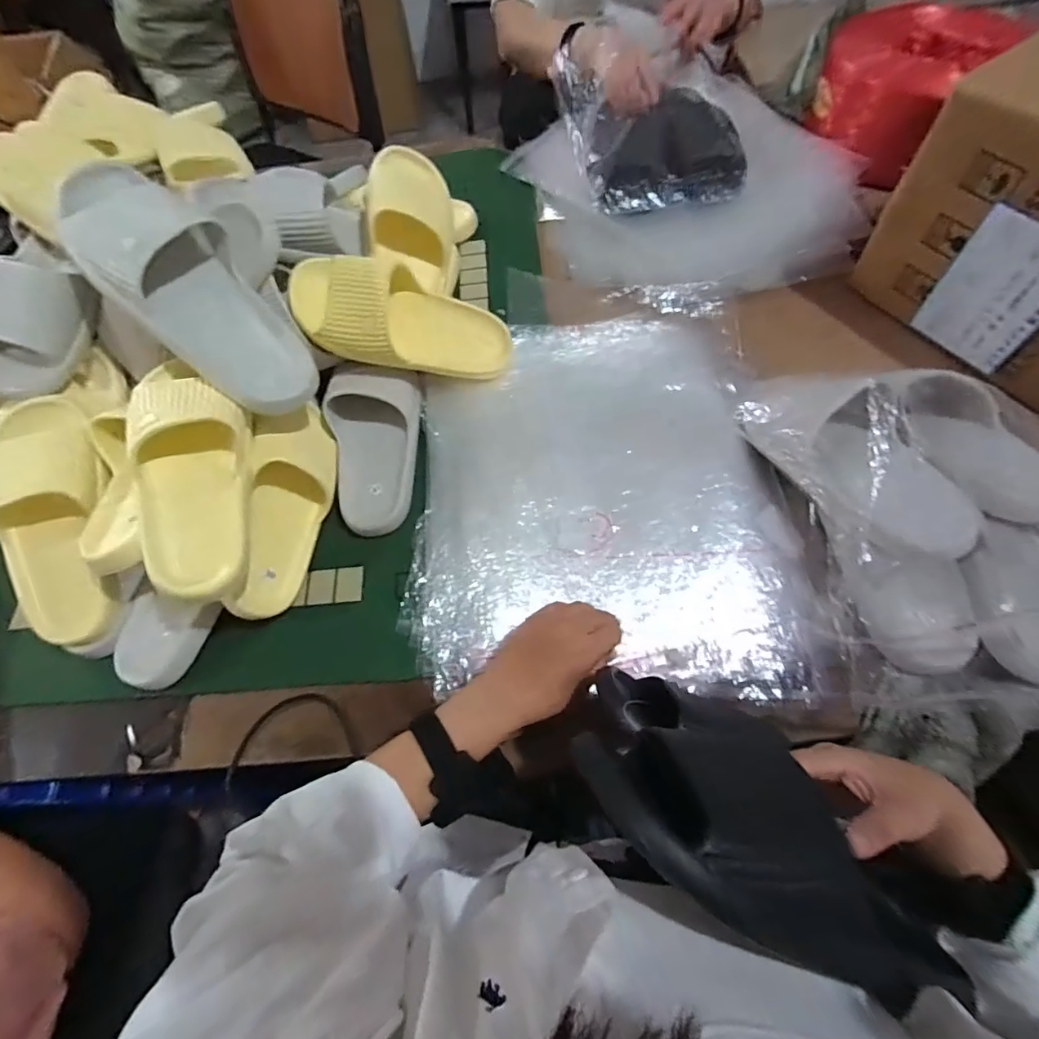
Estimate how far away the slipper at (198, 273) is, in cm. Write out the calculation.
Edge pixels: (64, 183), (317, 389)
True size across the view ≈ 31.9 cm
Apparent size = sqrt((317 - 64)^2 + (389 - 183)^2) = 326 px
Focal length ≈ 530 px
Depth = focal length * true size / apparent size = 530 * 31.9 / 326 = 51.9 cm
